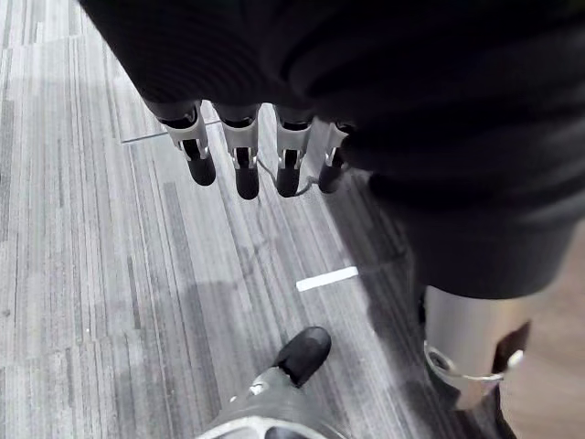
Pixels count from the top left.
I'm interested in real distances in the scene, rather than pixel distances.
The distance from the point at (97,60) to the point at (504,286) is 41.9 inches.
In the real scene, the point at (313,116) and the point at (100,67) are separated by 37.0 inches, point to point.
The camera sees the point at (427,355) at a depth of 3.5 inches.
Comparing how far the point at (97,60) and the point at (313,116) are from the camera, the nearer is the point at (313,116).
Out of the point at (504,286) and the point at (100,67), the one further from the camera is the point at (100,67).
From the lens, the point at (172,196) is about 25.3 inches away.
